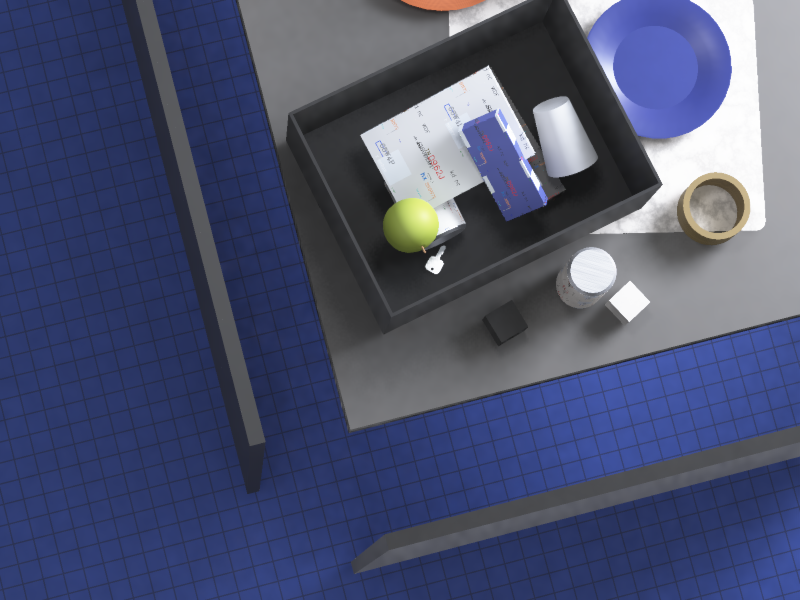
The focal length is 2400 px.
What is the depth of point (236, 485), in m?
3.825
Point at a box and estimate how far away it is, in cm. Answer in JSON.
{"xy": [502, 165], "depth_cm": 316.6}
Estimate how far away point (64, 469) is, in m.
3.810
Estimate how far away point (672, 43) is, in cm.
334.5
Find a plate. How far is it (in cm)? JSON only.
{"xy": [663, 63], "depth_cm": 334.0}
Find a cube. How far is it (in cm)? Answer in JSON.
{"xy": [627, 303], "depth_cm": 325.2}
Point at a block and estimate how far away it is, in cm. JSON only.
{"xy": [505, 323], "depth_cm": 323.4}
